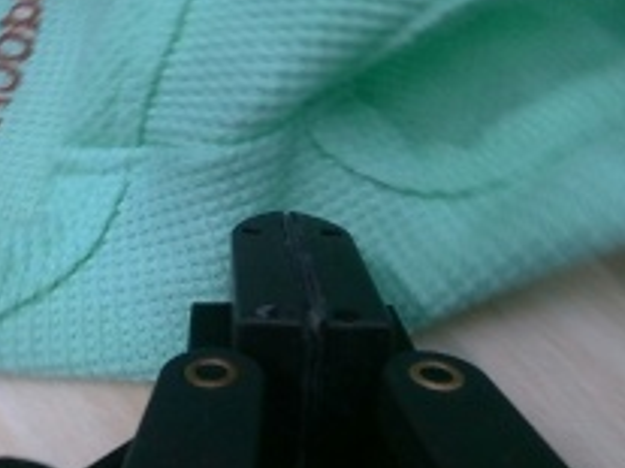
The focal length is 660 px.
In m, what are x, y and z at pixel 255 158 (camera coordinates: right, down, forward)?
(-0.009, -0.011, 0.097)

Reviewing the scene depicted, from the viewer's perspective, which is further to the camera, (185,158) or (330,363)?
(185,158)

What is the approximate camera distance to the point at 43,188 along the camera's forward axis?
0.10m

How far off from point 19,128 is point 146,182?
30mm

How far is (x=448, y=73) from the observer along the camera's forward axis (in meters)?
0.10

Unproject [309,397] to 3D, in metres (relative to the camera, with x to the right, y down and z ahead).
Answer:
(-0.001, 0.018, 0.075)

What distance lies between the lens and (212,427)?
0.06 metres

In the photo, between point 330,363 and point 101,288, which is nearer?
point 330,363

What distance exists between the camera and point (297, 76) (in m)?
0.09

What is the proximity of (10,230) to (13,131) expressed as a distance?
21mm

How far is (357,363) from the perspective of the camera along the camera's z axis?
0.07m

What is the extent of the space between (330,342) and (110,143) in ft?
0.17

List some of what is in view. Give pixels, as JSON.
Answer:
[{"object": "fabric", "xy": [261, 37]}]

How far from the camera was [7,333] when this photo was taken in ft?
0.30

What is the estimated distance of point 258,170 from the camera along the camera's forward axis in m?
0.10

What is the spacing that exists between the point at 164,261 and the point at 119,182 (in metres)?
0.01

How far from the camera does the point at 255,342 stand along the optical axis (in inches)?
2.88
